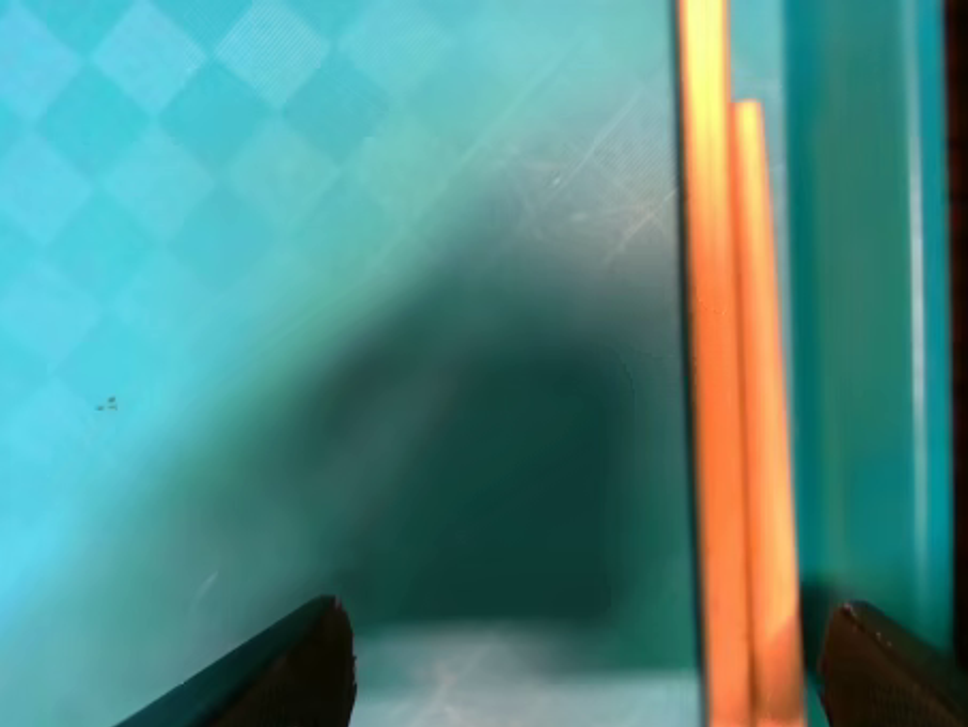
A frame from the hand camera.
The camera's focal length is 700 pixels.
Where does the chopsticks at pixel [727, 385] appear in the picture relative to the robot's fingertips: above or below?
above
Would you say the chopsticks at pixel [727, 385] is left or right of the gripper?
right
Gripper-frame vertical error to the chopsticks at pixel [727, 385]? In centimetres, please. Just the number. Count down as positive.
-2.8
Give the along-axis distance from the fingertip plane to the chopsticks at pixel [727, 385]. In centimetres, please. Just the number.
2.0
